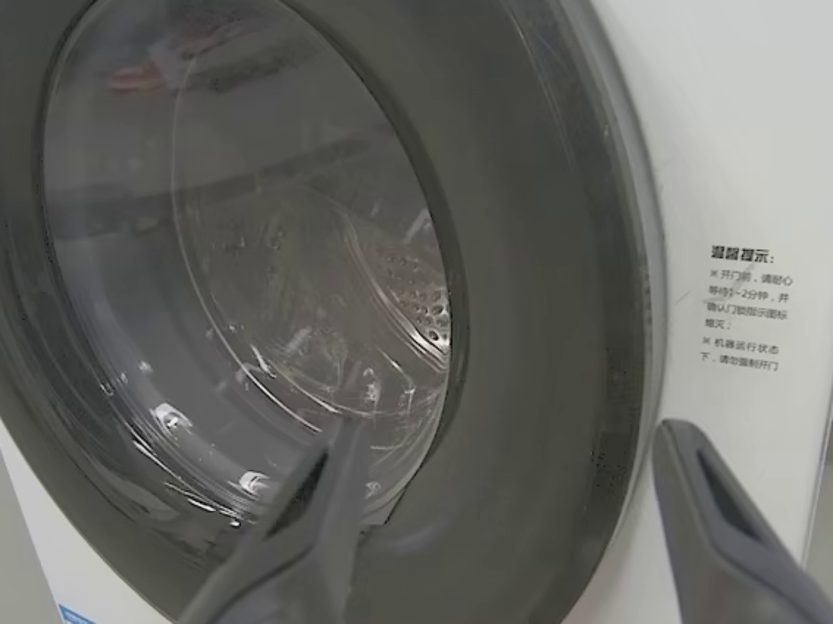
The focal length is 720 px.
> Longest side of the printed notice seen at <752, 289> — how long?
I'd say 46 millimeters.
> 20 millimeters: is the printed notice seen at <752, 289> wider than that? Reply YES or NO.
YES.
> Checking: how far is the white washing machine seen at <392, 69> from the printed notice seen at <752, 289>?
About 158 millimeters apart.
